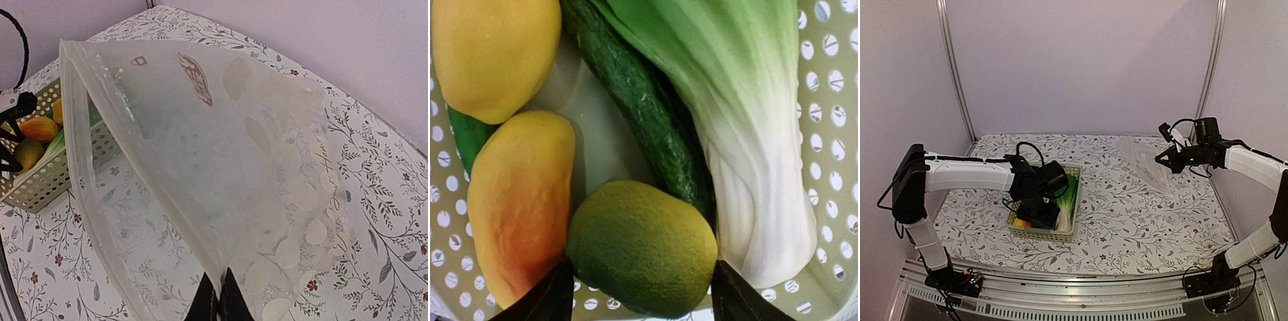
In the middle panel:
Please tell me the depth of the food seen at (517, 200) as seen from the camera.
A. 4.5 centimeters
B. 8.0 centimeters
B

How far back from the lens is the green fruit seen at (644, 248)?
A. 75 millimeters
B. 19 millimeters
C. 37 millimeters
A

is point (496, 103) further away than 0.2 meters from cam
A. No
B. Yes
A

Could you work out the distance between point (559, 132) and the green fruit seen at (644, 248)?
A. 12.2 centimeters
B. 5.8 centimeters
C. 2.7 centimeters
B

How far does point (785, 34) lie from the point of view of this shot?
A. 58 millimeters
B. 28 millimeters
A

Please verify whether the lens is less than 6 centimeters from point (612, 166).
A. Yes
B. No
B

